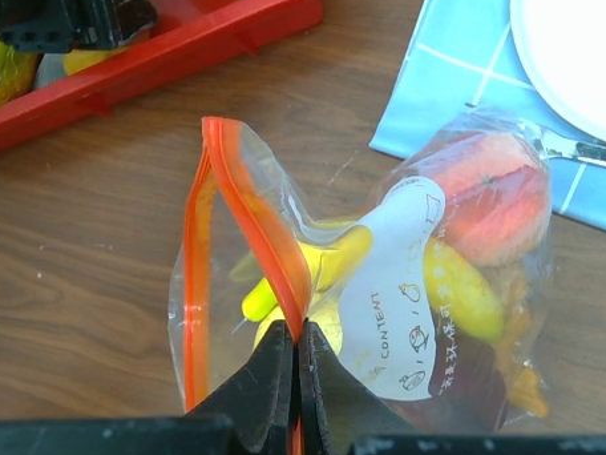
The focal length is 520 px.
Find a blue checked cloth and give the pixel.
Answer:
(464,72)

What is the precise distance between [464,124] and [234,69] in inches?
7.51

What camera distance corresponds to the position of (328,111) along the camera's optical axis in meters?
0.409

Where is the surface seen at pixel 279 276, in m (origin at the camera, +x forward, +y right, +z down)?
(0.130, -0.006, 0.012)

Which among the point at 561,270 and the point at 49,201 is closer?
the point at 561,270

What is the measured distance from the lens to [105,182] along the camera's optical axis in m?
0.471

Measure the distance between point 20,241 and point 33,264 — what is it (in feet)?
0.088

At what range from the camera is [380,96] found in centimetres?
39.7

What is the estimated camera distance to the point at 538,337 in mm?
353

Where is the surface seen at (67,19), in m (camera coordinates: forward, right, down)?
(0.338, -0.149, -0.131)

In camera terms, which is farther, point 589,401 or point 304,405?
point 589,401

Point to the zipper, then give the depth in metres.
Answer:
[249, 205], 0.144 metres

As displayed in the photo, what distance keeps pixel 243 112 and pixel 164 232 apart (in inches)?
4.78

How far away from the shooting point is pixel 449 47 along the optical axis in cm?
37.9

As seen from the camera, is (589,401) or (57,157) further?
(57,157)

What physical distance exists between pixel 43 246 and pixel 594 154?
18.27 inches

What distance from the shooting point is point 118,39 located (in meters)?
0.358

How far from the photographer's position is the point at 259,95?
42.8cm

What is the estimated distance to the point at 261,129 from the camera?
1.397 ft

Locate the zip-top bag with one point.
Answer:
[424, 285]
